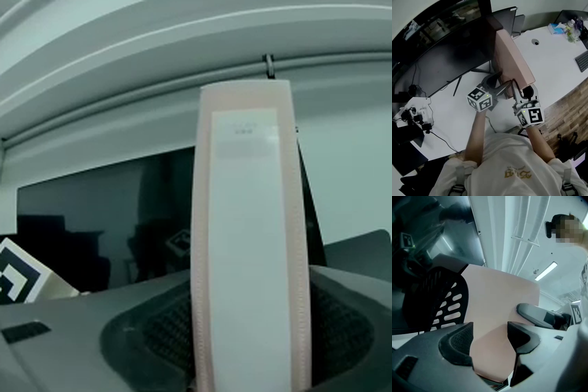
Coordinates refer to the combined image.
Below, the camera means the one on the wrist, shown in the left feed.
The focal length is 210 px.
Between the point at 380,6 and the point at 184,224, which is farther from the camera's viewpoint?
the point at 380,6

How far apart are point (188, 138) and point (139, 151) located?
0.719 feet

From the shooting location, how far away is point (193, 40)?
0.698m

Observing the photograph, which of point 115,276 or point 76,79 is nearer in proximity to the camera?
point 115,276

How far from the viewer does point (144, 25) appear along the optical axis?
0.792 metres

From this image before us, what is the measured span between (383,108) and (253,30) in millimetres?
641

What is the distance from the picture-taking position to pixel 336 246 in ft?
1.177

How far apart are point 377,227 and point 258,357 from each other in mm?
758

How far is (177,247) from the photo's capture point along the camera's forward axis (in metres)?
0.312

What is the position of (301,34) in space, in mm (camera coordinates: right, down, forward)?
(390, -660, 612)

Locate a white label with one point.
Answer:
(245, 134)

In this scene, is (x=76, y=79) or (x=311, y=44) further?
(x=76, y=79)

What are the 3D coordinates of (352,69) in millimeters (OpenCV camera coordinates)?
(679, -570, 648)

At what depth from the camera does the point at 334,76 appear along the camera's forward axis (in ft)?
2.210

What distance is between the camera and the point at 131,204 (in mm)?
353

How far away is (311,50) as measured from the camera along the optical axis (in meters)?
0.681

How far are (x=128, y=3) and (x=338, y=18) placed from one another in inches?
35.24

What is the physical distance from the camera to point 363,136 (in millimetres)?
599
